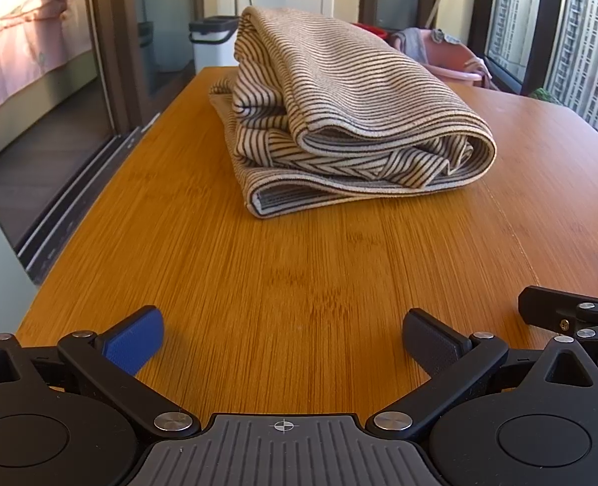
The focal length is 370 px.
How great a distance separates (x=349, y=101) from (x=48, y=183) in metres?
1.22

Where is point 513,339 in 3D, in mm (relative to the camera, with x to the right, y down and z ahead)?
(89, 41, 134)

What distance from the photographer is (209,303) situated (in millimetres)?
157

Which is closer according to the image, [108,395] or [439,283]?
[108,395]

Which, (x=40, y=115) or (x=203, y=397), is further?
(x=40, y=115)

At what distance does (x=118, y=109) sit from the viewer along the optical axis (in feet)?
3.70

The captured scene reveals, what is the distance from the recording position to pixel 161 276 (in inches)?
6.47

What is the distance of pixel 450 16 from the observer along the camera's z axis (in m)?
1.69

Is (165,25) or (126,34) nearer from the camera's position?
(126,34)

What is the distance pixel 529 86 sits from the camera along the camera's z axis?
1249mm

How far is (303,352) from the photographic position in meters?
0.14

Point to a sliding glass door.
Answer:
(47, 103)

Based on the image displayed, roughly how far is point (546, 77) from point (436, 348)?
5.218 ft

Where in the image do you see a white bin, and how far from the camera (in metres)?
(214, 44), 1.308 metres

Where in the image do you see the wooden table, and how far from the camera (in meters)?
(281, 283), 0.167 meters

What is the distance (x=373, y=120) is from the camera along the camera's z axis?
0.17m

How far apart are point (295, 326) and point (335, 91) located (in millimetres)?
110

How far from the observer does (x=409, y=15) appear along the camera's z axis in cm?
173.9

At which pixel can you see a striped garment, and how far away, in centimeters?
(346, 113), 16.5 centimeters

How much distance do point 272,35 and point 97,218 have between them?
0.474 ft

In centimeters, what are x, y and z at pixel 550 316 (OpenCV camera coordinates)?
(9.6, 2.9, 11.8)
